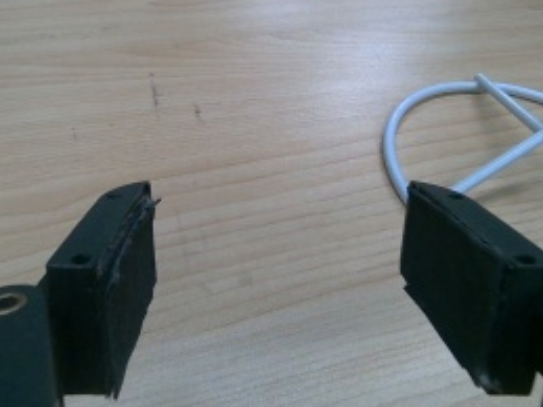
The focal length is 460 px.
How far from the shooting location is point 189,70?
0.26 meters

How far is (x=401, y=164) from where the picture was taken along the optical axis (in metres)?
0.23

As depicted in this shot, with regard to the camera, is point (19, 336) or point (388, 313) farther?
point (388, 313)

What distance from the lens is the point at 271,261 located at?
18.8 cm

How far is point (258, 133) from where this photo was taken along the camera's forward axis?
0.23 metres

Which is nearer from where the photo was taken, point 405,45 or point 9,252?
point 9,252

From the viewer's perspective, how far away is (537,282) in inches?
2.88

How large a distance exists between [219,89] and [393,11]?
153 mm

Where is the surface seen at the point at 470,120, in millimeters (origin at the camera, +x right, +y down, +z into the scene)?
(108, -45, 257)

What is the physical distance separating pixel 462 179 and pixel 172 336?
155 mm

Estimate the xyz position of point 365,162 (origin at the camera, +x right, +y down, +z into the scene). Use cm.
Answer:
(4.6, -2.0, 22.8)

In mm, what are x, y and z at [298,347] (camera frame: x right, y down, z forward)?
(9, 52, 167)

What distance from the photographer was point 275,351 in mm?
165

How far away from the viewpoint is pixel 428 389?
163 millimetres

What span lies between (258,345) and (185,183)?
0.08 m

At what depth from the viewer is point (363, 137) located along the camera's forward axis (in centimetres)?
23.9

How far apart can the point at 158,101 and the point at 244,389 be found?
0.506ft

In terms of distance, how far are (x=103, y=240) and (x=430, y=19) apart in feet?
1.03

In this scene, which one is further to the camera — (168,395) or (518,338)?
(168,395)

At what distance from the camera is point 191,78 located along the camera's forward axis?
256mm

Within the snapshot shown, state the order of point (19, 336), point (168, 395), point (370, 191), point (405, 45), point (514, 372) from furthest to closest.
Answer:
1. point (405, 45)
2. point (370, 191)
3. point (168, 395)
4. point (514, 372)
5. point (19, 336)

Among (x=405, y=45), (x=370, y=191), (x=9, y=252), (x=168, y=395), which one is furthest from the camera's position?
(x=405, y=45)

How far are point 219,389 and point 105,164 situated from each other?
0.12 metres
